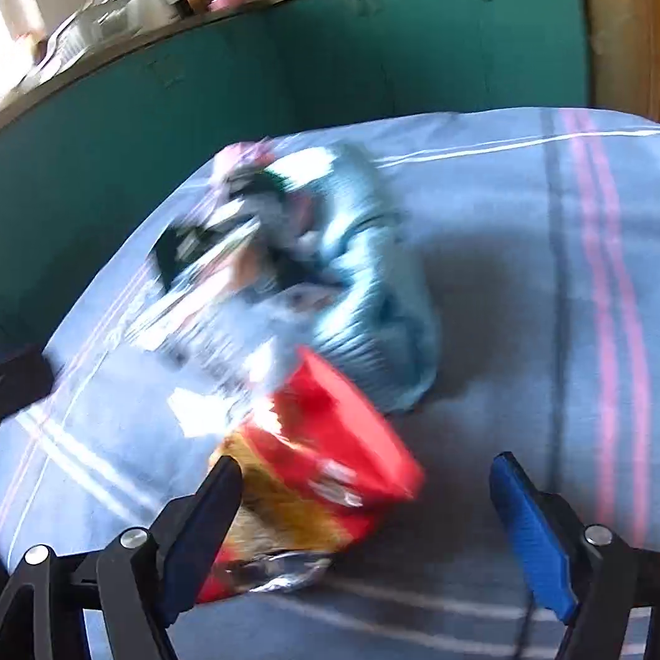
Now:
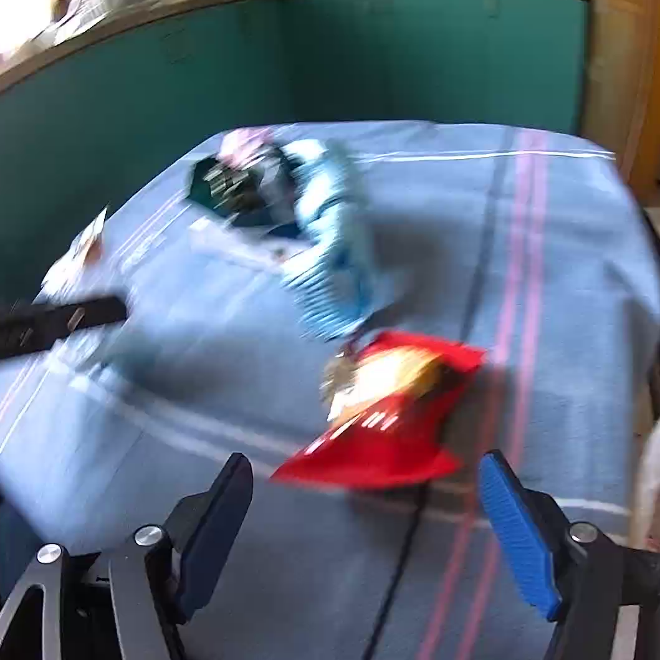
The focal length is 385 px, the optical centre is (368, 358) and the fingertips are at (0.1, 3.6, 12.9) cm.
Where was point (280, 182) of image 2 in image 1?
[286, 207]
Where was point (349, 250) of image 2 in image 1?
[394, 296]
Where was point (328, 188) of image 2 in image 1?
[350, 207]
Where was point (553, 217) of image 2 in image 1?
[628, 213]
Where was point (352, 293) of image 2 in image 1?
[406, 355]
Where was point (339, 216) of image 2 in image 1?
[372, 248]
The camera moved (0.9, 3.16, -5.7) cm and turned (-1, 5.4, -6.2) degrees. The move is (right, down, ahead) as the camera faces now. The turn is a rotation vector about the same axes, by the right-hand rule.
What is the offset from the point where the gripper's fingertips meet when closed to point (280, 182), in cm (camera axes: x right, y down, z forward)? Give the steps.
Same point in image 1: (286, 207)
Lens distortion: too large to triangulate
Depth ≈ 21.9 cm
Right of the camera ≈ -5.5 cm
Down from the camera ≈ -11.0 cm
From the fingertips = (right, down, depth) - fingertips = (-5.5, -11.0, 21.9) - (0.1, 3.6, 12.9) = (-5.6, -14.6, 9.0) cm
If I closed now, would that point be between the fingertips? no
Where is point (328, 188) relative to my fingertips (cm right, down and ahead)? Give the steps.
Same point in image 1: (350, 207)
Lens distortion: small
Without the rotation = (350, 207) rotated by (1, -5.4, 6.2) degrees = (330, 195)
Disparity in y = 195 - 188 = 7 px, too small to triangulate
Depth ≈ 20.7 cm
Right of the camera ≈ -2.3 cm
Down from the camera ≈ -9.9 cm
From the fingertips = (right, down, depth) - fingertips = (-2.3, -9.9, 20.7) - (0.1, 3.6, 12.9) = (-2.4, -13.5, 7.8) cm
If I closed now, would that point be between the fingertips? no
